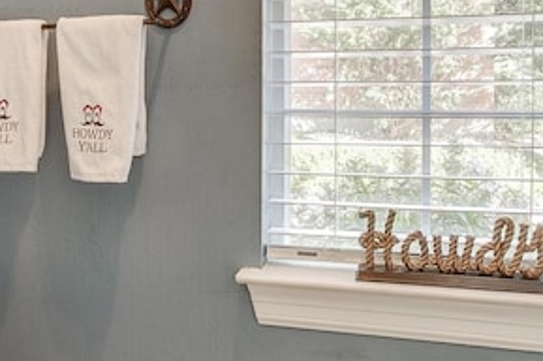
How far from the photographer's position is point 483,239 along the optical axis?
1.14 meters

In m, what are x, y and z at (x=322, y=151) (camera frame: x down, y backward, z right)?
(-0.06, -1.16, 0.10)

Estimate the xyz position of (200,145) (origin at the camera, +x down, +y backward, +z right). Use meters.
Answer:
(-0.07, -1.12, -0.15)

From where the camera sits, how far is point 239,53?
1082 millimetres

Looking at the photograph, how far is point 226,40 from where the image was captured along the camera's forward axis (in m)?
1.08

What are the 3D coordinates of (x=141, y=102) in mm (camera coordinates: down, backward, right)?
(-155, -1064, -258)

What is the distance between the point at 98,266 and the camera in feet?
3.86

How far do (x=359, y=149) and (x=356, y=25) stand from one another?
247 millimetres

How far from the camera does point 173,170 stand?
1.13 metres

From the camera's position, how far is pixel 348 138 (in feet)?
3.76

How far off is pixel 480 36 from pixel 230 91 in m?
0.49

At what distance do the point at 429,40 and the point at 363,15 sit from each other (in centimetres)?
13

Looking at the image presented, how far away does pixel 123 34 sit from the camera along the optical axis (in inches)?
40.2

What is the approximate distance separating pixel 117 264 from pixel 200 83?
16.6 inches

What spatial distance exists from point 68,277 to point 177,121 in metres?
0.42

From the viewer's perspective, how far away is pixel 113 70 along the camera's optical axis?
1.03 metres

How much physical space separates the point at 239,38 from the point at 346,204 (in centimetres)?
40

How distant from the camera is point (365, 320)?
1.10 metres
